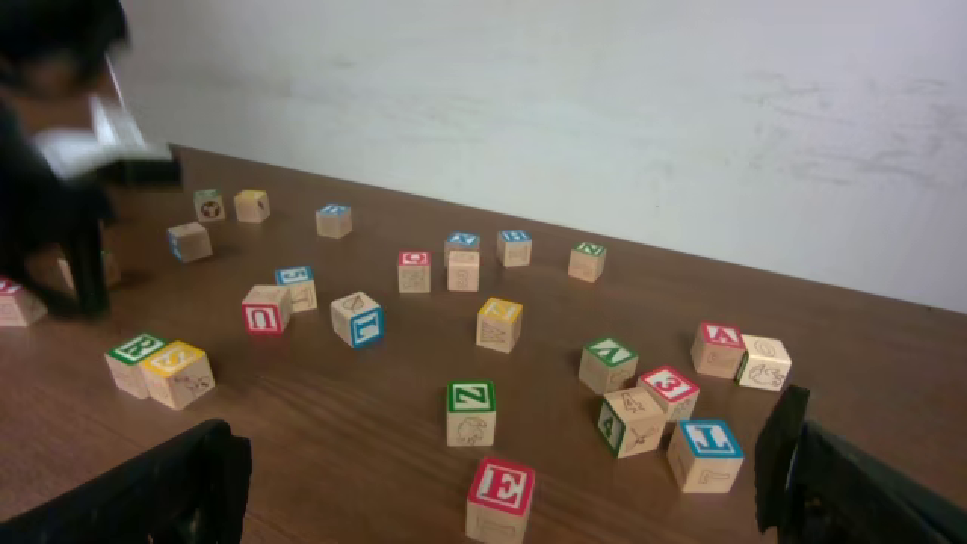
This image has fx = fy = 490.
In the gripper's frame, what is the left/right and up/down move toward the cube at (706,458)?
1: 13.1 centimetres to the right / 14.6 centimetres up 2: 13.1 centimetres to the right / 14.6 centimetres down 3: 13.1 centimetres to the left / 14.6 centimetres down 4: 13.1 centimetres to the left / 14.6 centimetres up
2
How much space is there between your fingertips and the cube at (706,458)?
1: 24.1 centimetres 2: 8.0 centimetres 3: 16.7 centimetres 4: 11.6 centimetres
1
